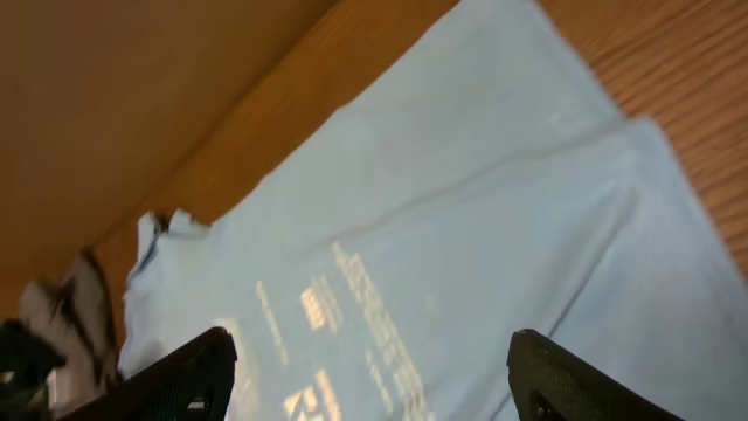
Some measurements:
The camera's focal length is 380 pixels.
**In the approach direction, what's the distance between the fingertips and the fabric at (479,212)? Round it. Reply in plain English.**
In the gripper's forward direction, the gap from the tips to the fabric at (479,212) measures 21 centimeters.

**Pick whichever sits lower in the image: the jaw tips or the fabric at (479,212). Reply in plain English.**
In the image, the jaw tips appear lower than the fabric at (479,212).

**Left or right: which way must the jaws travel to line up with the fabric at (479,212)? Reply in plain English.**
To grasp the fabric at (479,212), the jaws have to slide right.

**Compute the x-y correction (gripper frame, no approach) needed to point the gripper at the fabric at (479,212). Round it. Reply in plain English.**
In the end effector's frame, pointing the fingers straight at the fabric at (479,212) calls for a shift of 9 centimeters right and 6 centimeters down.

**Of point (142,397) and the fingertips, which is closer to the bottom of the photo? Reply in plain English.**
Point (142,397) is closer to the bottom edge than the fingertips.

